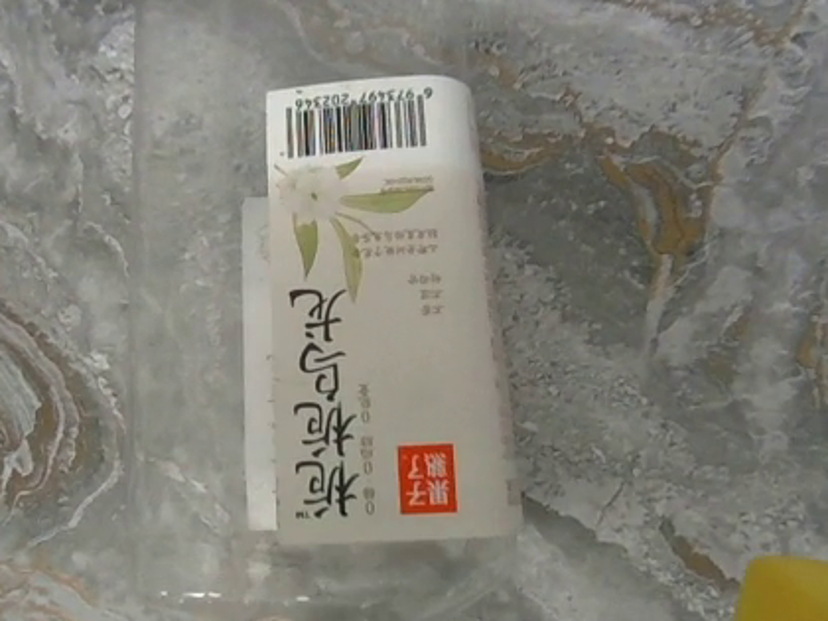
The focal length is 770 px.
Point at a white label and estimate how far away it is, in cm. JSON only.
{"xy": [393, 434], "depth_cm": 12.5}
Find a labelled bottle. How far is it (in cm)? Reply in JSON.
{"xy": [326, 505], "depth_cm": 12.5}
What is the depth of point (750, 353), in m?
0.160
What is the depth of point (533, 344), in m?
0.171
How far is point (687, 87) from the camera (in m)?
0.176
